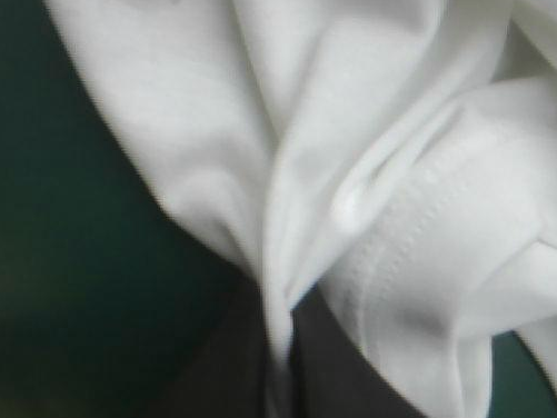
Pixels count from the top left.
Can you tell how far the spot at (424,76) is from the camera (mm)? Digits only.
121
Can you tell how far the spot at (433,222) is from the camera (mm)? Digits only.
118
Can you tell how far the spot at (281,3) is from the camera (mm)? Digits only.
116
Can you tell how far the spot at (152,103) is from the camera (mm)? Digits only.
114
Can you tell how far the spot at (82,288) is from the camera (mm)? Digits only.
122
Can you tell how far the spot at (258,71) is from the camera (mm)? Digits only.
116
